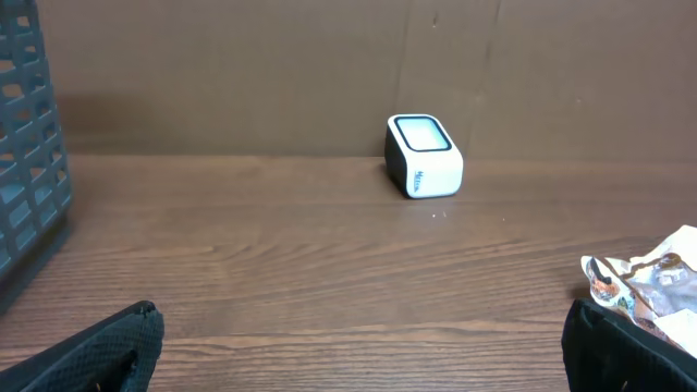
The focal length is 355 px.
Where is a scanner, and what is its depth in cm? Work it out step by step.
Position in the image: (425, 155)
Edges: (384, 157), (462, 157)
Size in pixels = 462 - 384 = 78 px
True size: about 11.7 cm
Distance from the camera = focal length * true size / size in pixels = 355 * 11.7 / 78 = 53.2 cm
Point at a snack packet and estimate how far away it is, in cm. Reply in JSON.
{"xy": [643, 282], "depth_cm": 34.2}
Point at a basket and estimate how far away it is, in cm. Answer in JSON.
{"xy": [27, 154], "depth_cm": 30.5}
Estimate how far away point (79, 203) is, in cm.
44.6
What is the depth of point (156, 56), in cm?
53.2
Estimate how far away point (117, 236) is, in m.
0.392
